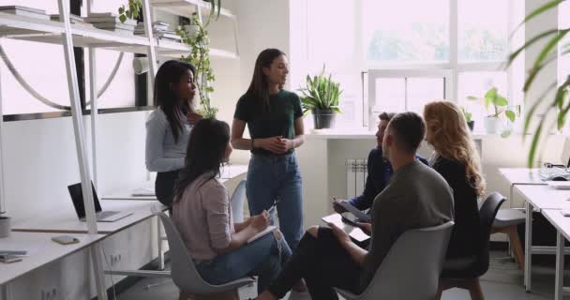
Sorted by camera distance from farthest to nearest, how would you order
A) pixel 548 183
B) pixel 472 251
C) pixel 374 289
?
pixel 548 183 > pixel 472 251 > pixel 374 289

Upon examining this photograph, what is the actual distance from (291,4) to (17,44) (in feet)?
9.26

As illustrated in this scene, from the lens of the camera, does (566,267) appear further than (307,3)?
No

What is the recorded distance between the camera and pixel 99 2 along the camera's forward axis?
4.08 m

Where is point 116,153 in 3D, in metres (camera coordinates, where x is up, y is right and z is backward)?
(-0.02, -1.05, -4.23)

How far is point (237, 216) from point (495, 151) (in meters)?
2.60

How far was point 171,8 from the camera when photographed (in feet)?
15.7

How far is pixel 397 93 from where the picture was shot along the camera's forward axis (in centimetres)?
571

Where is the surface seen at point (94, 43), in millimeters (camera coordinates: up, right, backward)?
(557, -999, -3561)

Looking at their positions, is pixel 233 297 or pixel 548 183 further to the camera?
pixel 548 183

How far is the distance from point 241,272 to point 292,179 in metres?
1.16

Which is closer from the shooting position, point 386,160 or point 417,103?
point 386,160

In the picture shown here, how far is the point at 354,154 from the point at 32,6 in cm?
304

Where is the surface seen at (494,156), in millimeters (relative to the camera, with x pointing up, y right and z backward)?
(-48, 1653, -5363)

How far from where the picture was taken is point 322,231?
2893 mm

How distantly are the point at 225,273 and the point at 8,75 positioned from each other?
1.40 m

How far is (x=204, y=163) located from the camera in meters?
2.81

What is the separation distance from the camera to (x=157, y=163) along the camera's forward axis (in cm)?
338

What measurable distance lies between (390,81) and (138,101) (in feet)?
7.08

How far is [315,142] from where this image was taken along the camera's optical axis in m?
5.50

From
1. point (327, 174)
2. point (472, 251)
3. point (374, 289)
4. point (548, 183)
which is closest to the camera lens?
point (374, 289)

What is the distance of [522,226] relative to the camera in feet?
16.2

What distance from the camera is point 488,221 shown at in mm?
3143
